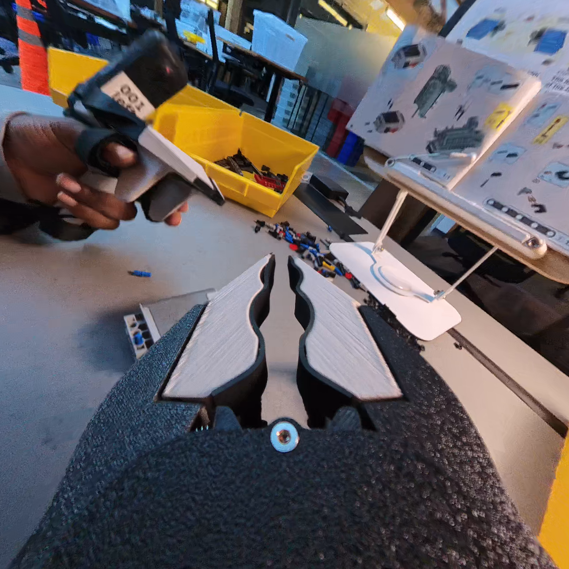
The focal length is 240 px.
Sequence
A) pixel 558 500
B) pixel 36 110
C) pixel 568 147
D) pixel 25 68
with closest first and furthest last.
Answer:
pixel 558 500 < pixel 568 147 < pixel 36 110 < pixel 25 68

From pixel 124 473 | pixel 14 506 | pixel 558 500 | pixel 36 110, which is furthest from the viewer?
pixel 36 110

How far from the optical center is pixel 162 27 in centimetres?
330.4

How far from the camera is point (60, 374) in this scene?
163 millimetres

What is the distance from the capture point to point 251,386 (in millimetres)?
69

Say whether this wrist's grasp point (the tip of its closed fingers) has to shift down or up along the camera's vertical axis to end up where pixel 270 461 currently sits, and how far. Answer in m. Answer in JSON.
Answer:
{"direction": "down", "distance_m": 0.050}

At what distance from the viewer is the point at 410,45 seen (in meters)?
0.300

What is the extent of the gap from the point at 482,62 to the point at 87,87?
1.310 feet

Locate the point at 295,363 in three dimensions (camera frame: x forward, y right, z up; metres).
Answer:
(0.235, 0.011, -0.078)

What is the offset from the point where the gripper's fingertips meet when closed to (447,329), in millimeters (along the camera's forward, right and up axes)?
(217, 252, -84)

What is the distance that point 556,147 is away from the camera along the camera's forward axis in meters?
0.252

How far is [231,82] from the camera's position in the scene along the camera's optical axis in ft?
8.282

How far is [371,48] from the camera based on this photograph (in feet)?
12.812

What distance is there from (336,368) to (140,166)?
8.19 inches

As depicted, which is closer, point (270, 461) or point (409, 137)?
point (270, 461)

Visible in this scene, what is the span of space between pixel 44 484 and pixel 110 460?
0.135 m

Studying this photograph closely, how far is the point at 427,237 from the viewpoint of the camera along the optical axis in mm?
3126

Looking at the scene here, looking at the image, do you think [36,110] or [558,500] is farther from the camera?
[36,110]

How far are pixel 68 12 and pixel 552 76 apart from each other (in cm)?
271.7

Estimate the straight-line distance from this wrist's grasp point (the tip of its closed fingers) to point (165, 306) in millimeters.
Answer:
111

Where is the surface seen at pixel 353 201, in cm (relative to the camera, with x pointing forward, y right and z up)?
(309.9, 89.1, 107.2)

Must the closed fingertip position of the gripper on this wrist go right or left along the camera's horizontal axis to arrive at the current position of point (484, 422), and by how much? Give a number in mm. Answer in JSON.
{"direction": "right", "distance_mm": 220}

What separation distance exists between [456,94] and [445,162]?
0.076 m

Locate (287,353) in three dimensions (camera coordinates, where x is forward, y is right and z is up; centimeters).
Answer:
(24.0, 0.3, -7.0)

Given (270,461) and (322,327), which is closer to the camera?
(270,461)

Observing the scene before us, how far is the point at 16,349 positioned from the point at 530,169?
495 mm

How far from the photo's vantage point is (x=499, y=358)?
1.206ft
